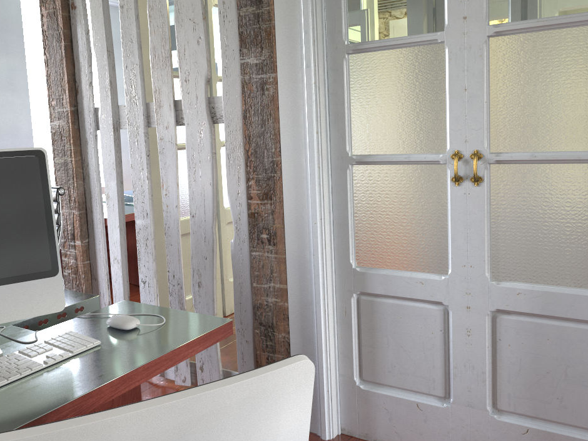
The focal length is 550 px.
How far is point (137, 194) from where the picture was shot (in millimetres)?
2718

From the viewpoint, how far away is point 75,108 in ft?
9.35

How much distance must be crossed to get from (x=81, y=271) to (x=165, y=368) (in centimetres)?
186

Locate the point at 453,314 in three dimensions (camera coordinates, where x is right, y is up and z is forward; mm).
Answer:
(560, -329, 1968)

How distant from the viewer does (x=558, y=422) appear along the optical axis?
1.85 meters

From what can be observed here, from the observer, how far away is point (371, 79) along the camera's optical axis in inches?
78.7

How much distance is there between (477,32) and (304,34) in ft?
2.03

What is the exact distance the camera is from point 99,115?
2.77 metres

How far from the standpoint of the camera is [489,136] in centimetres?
182

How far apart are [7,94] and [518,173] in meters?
5.15

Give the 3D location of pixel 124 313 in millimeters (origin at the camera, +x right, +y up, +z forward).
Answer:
(-483, -265, 1601)

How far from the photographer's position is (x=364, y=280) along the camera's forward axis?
2133 mm

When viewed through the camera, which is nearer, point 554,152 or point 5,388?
point 5,388

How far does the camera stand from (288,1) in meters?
2.06

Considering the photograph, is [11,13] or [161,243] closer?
[161,243]

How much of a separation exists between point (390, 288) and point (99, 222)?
162 centimetres

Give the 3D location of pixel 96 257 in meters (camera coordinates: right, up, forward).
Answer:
(-1.05, -0.19, 2.95)

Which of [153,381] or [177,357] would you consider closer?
[177,357]

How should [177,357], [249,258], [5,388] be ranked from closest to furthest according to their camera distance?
1. [5,388]
2. [177,357]
3. [249,258]

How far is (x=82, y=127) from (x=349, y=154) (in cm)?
154

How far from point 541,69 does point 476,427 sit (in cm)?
124

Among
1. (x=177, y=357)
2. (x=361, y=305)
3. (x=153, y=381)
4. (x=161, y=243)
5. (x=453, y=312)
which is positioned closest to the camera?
(x=177, y=357)

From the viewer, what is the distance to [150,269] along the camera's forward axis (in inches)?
108
